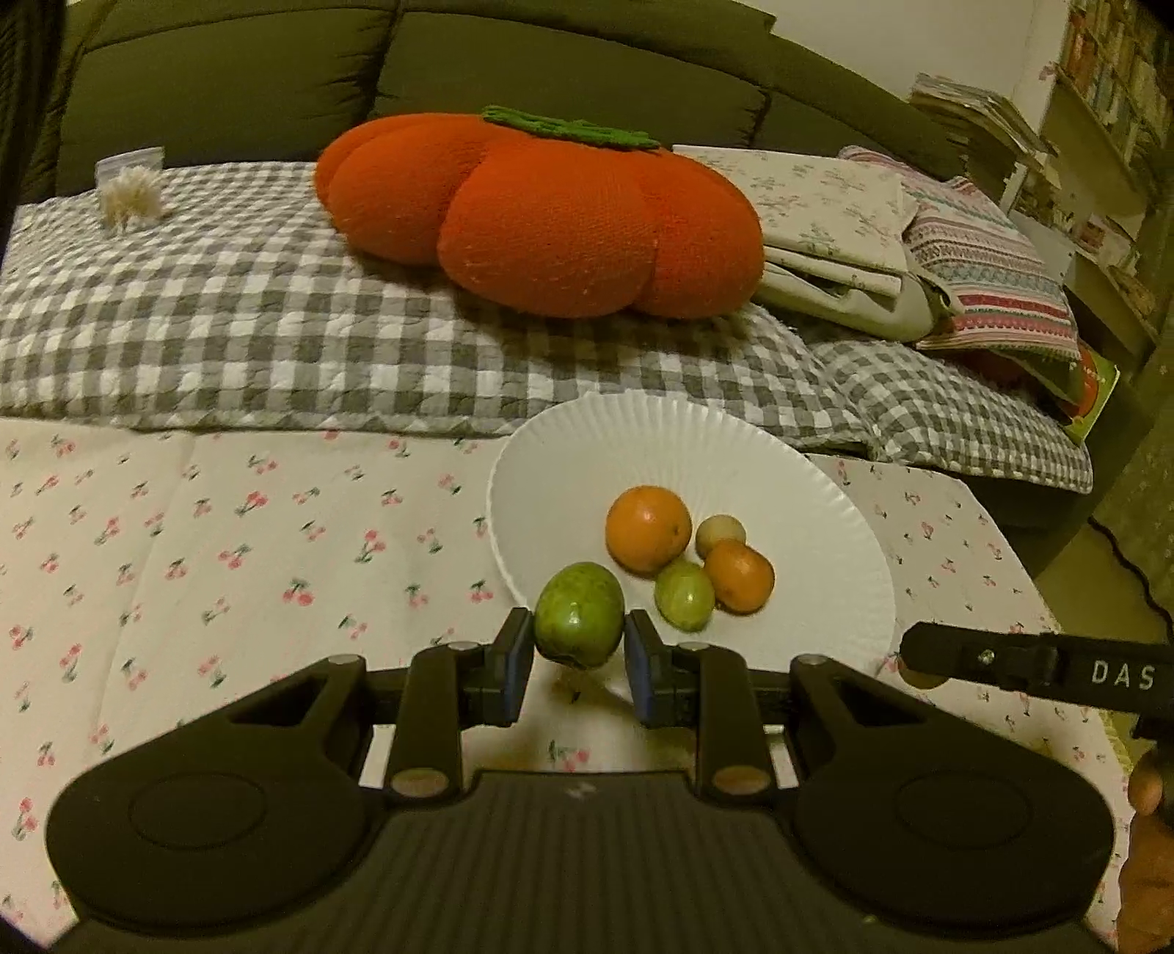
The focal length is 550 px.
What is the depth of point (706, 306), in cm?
35.3
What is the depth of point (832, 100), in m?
0.708
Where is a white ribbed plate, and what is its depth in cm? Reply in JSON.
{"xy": [556, 478], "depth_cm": 27.6}
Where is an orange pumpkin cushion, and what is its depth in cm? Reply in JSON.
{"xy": [556, 227], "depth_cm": 28.2}
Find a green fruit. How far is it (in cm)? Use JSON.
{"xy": [580, 604], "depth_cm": 14.9}
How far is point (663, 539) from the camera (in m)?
0.255
